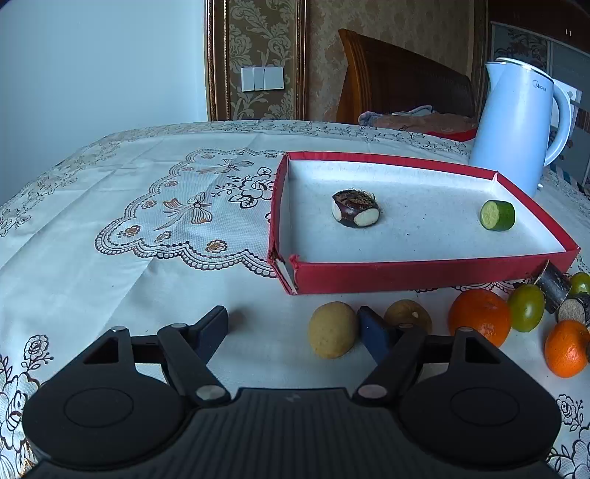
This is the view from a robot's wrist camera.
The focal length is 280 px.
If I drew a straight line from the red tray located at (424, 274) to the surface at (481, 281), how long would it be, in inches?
roughly 3 inches
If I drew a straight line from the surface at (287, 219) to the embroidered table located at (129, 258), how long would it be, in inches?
roughly 6 inches
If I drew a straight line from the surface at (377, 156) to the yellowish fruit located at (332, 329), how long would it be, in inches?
roughly 10 inches
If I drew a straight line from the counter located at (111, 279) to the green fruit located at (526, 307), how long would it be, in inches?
roughly 12 inches
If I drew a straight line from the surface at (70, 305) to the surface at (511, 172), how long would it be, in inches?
roughly 23 inches
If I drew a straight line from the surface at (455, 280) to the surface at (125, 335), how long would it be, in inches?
roughly 8 inches
